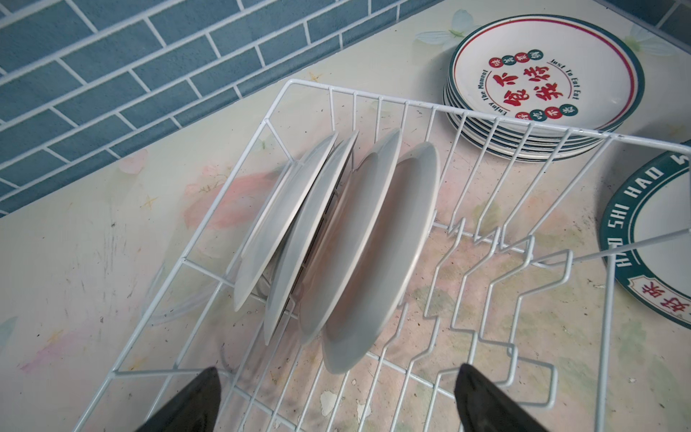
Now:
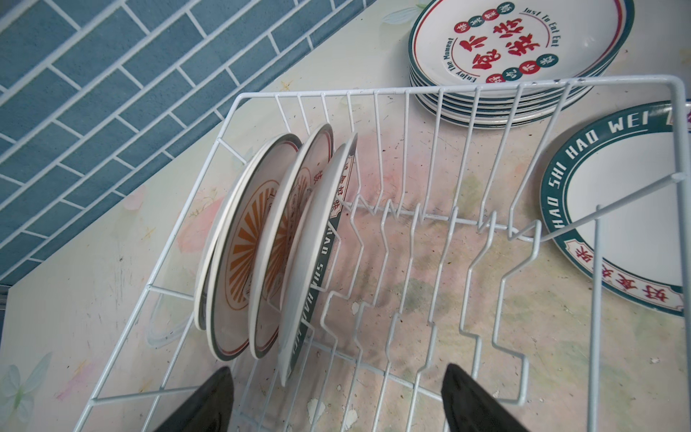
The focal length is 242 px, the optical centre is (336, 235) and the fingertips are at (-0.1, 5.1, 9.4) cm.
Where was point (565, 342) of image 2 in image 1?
[562, 358]
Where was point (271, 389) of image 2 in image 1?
[285, 378]
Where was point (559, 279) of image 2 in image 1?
[561, 303]
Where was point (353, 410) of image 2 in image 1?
[367, 405]
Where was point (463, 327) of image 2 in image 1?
[481, 336]
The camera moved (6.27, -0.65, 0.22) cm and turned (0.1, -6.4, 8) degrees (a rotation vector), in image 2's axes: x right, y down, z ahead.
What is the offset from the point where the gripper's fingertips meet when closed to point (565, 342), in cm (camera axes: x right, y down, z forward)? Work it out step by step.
Match in image 1: (562, 358)
Lens distortion: small
Without the rotation = (562, 358) rotated by (-0.1, 6.4, -8) degrees = (637, 335)
Parallax in x = 637 − 565 = 72 px
Pixels from centre = 637 − 336 = 301 px
Depth = (focal length × move right − pixels from centre × move ahead) / parallax = (242 × 6.27 − 301 × 0.22) / 72 = (1517.34 − 66.22) / 72 = 1451.12 / 72 = 20.2 cm
Right of the camera ≈ 19.2 cm
Down from the camera ≈ 8.2 cm
Offset = (right, down, depth) − fingertips = (19.2, 8.2, 20.2) − (-0.1, 5.1, 9.4) = (19.3, 3.1, 10.8) cm
Between the fingers? no
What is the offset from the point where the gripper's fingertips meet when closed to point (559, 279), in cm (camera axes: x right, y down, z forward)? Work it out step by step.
Match in image 1: (561, 303)
Lens distortion: small
Without the rotation = (561, 303) rotated by (-0.1, 6.4, -8) degrees = (626, 274)
Parallax in x = 626 − 559 = 67 px
Pixels from centre = 626 − 336 = 290 px
Depth = (focal length × move right − pixels from centre × move ahead) / parallax = (242 × 6.27 − 290 × 0.22) / 67 = (1517.34 − 63.8) / 67 = 1453.54 / 67 = 21.7 cm
Right of the camera ≈ 20.1 cm
Down from the camera ≈ 3.6 cm
Offset = (right, down, depth) − fingertips = (20.1, 3.6, 21.7) − (-0.1, 5.1, 9.4) = (20.2, -1.5, 12.3) cm
Between the fingers? no
